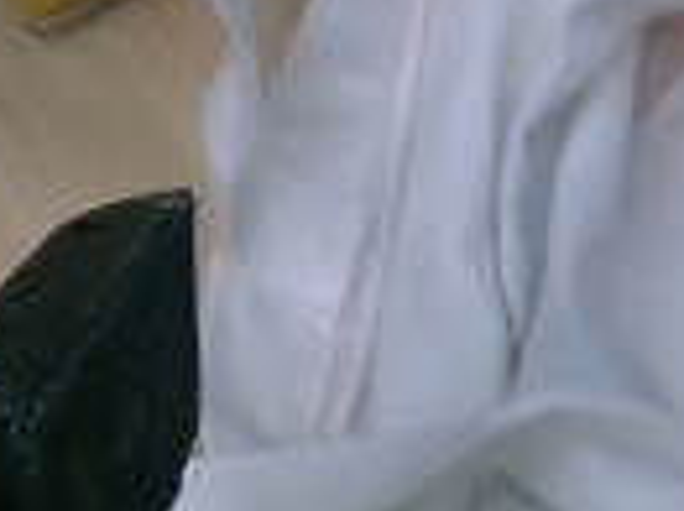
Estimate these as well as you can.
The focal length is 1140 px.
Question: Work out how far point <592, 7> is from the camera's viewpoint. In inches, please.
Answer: around 8.0 in

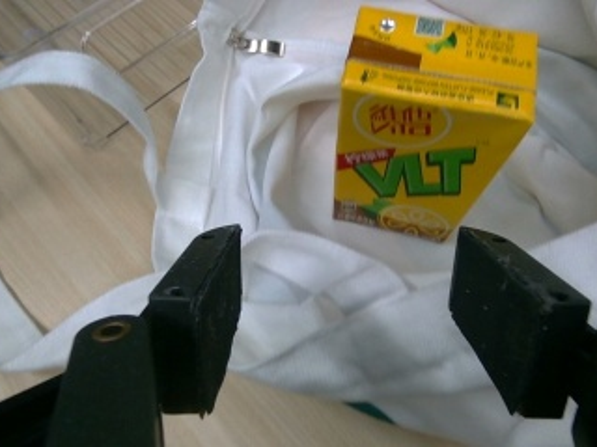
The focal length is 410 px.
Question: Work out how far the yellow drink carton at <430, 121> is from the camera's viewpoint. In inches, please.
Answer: around 5.5 in

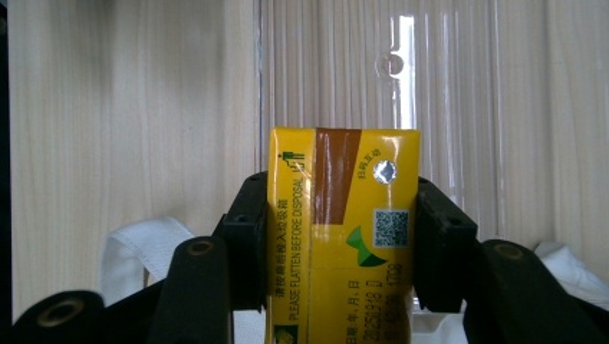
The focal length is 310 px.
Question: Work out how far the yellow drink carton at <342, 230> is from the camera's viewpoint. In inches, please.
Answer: around 3.2 in

